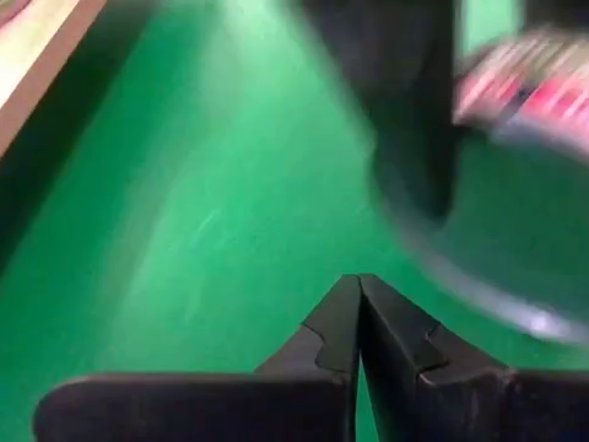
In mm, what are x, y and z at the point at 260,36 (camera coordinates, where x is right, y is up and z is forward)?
(-20, 110, 239)

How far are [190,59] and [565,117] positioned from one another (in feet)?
0.722

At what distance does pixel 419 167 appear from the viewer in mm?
81

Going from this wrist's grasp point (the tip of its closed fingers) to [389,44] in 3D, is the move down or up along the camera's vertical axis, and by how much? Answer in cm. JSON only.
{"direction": "up", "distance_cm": 5.1}

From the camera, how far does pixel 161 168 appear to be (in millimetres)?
201

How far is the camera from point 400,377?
0.065m

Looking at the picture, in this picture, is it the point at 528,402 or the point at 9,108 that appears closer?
the point at 528,402

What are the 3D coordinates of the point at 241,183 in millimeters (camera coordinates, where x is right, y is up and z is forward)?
(-24, 17, 186)

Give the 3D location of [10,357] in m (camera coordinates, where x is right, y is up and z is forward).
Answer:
(-0.113, -0.055, 0.166)

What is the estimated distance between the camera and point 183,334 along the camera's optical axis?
0.508ft

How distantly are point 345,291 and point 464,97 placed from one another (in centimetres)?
4.8

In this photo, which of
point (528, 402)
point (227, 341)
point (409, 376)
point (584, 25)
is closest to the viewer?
point (528, 402)

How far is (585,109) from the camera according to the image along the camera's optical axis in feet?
0.219

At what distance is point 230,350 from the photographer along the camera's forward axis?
148 mm

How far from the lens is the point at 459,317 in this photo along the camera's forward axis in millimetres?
135

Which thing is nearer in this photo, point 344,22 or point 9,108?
point 344,22

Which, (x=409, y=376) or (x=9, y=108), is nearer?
(x=409, y=376)

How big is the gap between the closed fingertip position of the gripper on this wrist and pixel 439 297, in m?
0.047

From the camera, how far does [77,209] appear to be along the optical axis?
7.81 inches

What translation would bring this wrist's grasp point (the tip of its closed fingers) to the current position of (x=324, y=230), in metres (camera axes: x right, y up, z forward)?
(-0.006, 0.016, 0.056)

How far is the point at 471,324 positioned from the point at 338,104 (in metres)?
0.121

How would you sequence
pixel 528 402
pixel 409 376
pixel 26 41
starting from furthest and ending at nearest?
1. pixel 26 41
2. pixel 409 376
3. pixel 528 402

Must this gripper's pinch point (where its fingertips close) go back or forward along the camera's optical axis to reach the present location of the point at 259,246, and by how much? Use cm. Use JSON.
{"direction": "forward", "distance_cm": 5.9}

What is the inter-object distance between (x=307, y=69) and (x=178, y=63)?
80mm

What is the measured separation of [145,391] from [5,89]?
0.199 metres

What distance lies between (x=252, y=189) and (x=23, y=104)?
0.356ft

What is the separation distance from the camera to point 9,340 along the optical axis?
0.170 m
